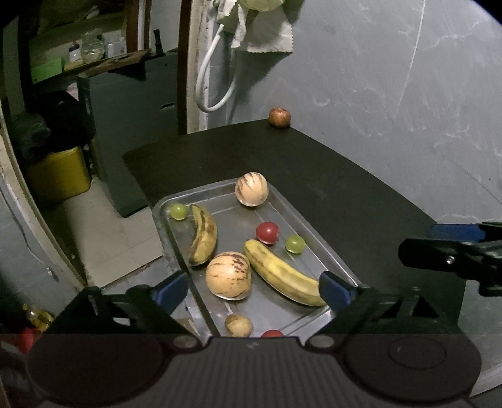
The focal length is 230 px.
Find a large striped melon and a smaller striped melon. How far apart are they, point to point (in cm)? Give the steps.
Large striped melon: pixel (227, 275), depth ≈ 22.9 cm
Smaller striped melon: pixel (251, 189), depth ≈ 34.7 cm
Gap in the image plane ≈ 10.3 cm
Depth gap = 34.7 - 22.9 = 11.8 cm
Total distance = √(gap in the image plane² + depth gap²) = √(10.3² + 11.8²) = 15.7 cm
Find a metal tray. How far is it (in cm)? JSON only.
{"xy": [326, 256], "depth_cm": 31.1}
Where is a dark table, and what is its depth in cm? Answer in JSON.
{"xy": [345, 195], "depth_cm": 44.4}
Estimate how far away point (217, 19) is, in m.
0.476
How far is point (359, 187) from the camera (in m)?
0.474
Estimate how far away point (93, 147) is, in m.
1.035
